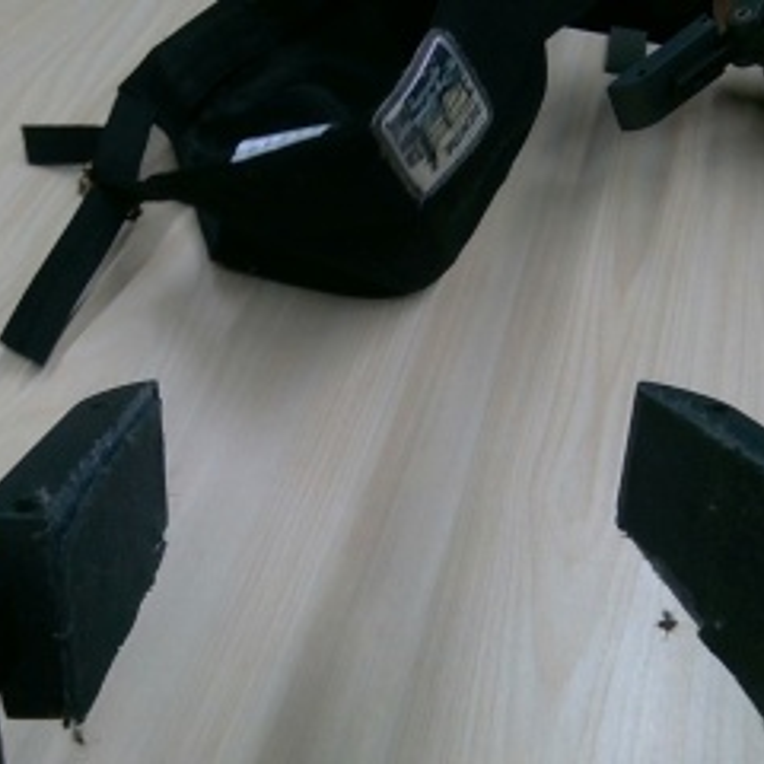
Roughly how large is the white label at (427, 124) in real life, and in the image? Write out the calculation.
True size ≈ 3.2 cm
Opposite edges: (398, 170), (467, 66)
Size in pixels = √((467 - 398)² + (170 - 66)²) = 125 px
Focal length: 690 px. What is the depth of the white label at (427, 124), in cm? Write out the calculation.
Depth = focal length × true size / size in pixels = 690 × 3.2 / 125 = 17.7 cm
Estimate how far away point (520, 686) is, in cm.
18.7
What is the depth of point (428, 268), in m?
0.26
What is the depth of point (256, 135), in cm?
30.8
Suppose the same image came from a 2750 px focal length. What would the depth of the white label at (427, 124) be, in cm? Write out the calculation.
Depth = focal length × true size / size in pixels = 2750 × 3.2 / 125 = 70.4 cm
